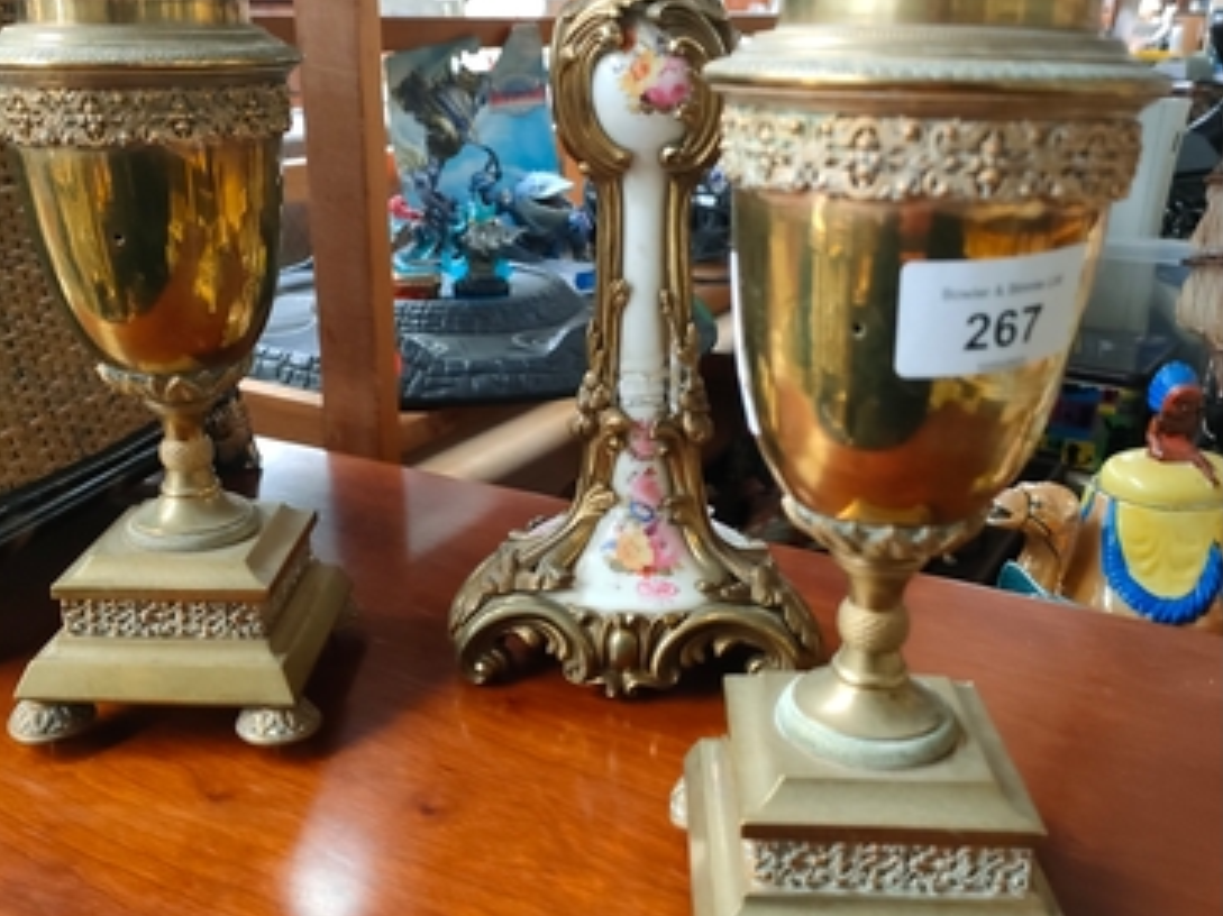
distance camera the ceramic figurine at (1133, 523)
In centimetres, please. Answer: 82.6
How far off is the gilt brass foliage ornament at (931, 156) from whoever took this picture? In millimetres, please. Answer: 416
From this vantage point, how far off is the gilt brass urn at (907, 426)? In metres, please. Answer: 0.445
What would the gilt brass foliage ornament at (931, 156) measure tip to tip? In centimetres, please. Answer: 9.3
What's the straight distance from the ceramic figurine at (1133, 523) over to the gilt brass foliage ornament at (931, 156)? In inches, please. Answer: 17.8
